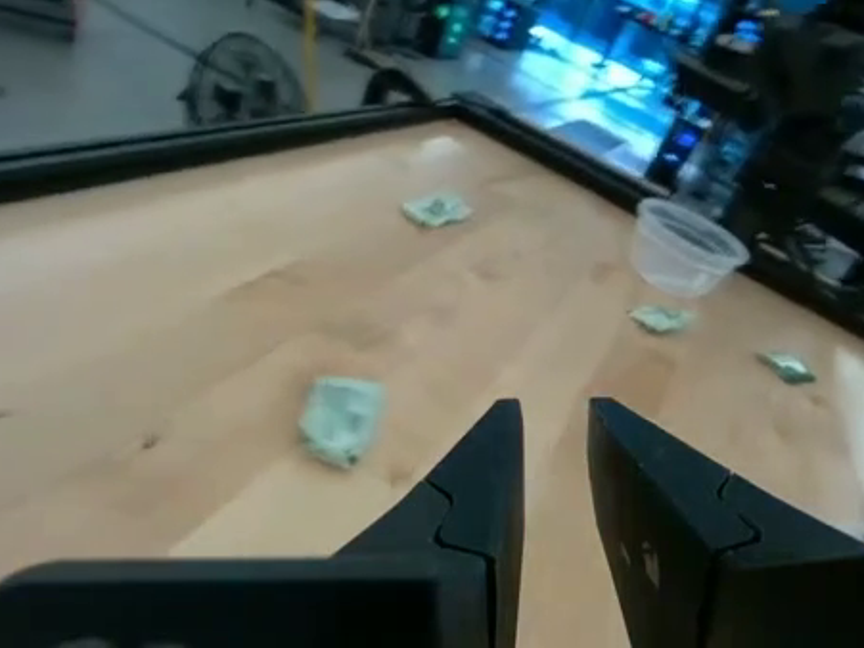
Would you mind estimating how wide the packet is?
about 33 millimeters
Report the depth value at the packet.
about 280 millimeters
